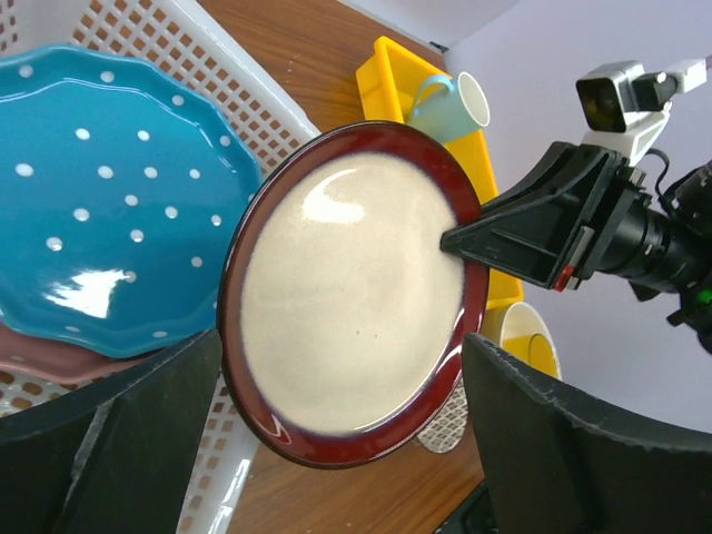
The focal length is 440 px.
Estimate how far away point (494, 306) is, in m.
0.599
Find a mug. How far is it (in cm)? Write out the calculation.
Pixel: (456, 110)
Endpoints: (435, 76), (455, 138)
Size in the image = √((455 - 435)² + (138 - 76)²) = 65 px
Actual size ≈ 9.3 cm
Depth = focal length × actual size / size in the image = 440 × 9.3 / 65 = 63.0 cm
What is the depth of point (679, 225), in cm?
31.3
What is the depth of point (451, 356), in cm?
31.2
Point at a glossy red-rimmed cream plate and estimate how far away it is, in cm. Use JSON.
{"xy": [317, 450], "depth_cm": 23.9}
